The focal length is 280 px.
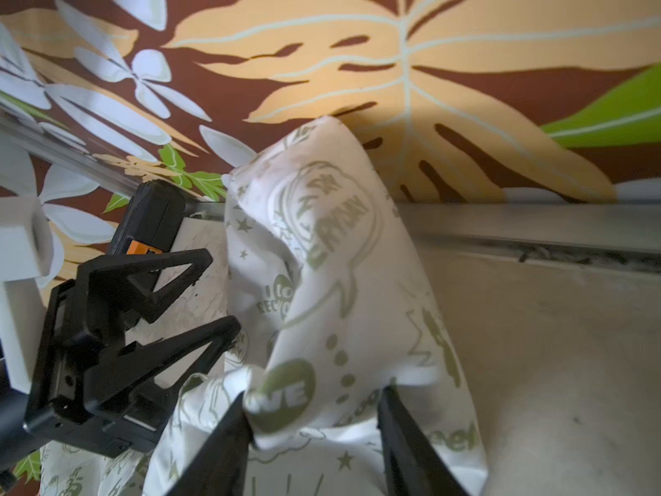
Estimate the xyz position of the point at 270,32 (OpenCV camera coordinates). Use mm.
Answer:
(-27, -89, 122)

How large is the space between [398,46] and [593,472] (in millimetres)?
162

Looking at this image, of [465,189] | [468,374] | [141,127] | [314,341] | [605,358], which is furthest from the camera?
[141,127]

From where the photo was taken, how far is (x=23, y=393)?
144 mm

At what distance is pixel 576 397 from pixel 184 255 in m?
0.24

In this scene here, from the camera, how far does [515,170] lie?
152mm

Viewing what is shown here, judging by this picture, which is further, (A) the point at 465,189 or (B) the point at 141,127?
(B) the point at 141,127

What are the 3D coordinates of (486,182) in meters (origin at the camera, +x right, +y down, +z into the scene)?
(0.090, -0.036, 0.168)

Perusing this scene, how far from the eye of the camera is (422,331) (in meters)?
0.10

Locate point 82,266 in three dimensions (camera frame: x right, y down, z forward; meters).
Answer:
(-0.181, 0.013, 0.191)

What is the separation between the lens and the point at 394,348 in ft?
0.30

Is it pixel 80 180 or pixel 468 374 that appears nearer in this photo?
pixel 468 374

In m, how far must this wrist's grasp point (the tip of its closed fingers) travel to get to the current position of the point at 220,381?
0.04

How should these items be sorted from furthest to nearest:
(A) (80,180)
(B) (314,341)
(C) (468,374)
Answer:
(A) (80,180) > (C) (468,374) > (B) (314,341)

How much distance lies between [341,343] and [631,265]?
0.13 m

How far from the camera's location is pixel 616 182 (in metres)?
0.14

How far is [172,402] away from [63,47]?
243 mm

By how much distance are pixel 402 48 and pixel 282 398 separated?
0.405ft

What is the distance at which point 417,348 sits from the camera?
9.3 centimetres

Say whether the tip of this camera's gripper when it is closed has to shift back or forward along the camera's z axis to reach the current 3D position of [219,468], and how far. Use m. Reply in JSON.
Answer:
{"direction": "back", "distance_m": 0.032}

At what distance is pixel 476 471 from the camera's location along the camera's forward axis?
0.11m

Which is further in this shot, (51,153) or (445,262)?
(51,153)

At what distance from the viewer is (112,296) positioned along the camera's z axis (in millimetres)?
200

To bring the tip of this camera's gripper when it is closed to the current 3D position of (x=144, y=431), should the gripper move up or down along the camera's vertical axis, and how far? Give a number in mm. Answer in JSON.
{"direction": "down", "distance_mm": 45}

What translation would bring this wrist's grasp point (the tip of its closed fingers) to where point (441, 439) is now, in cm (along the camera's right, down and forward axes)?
(4.5, 1.2, 0.5)

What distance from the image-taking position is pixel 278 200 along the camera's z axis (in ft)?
0.36

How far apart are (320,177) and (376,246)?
0.109 feet
